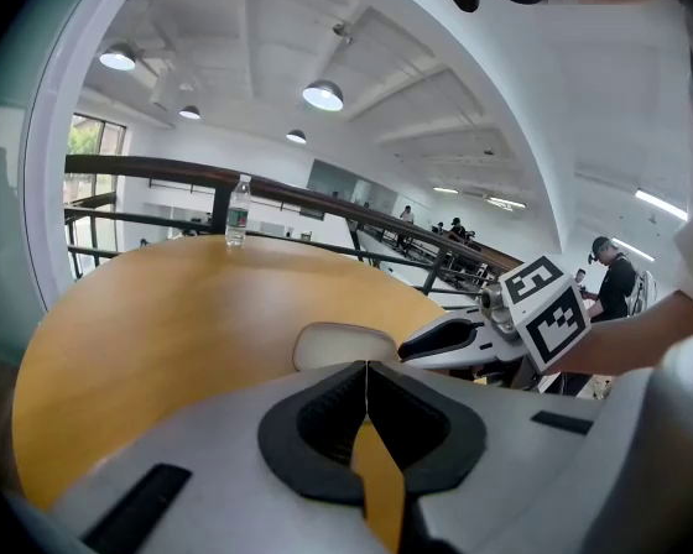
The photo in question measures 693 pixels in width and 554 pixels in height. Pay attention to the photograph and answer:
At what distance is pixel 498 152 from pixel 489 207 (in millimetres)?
2401

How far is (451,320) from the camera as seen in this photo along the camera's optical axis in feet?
0.684

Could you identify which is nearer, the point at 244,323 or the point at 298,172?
the point at 244,323

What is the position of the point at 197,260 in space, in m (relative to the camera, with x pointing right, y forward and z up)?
(-0.392, 0.427, 0.040)

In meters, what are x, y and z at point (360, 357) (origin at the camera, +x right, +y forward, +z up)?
(0.018, 0.249, -0.113)

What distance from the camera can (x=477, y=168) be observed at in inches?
157.71

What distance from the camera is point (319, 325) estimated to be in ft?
0.936

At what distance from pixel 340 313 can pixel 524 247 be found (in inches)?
263.19

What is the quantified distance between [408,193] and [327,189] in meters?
2.936

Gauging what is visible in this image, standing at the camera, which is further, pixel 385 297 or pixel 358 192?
pixel 358 192

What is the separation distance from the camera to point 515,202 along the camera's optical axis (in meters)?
4.101

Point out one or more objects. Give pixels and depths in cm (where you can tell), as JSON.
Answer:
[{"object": "case", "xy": [338, 345], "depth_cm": 25.9}, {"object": "person", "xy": [613, 283]}]

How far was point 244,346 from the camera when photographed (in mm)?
262

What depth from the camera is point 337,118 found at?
14.931 ft

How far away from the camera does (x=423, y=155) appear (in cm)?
483.7

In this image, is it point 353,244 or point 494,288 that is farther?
point 353,244

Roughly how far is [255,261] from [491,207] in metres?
6.988

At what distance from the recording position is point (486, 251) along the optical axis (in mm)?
4969
